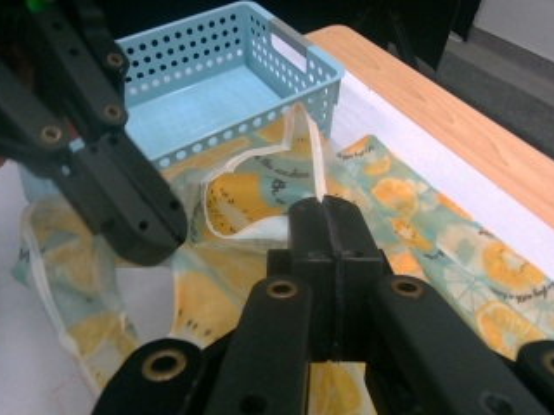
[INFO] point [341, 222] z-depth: 9.6 centimeters
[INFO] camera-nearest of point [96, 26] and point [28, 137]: Point [28, 137]
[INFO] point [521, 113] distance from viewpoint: 141.5 centimeters
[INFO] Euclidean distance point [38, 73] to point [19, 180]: 34.7 centimeters
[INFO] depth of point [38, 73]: 13.3 centimeters
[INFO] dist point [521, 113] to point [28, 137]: 169.1 centimeters
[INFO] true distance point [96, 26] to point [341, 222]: 11.1 centimeters
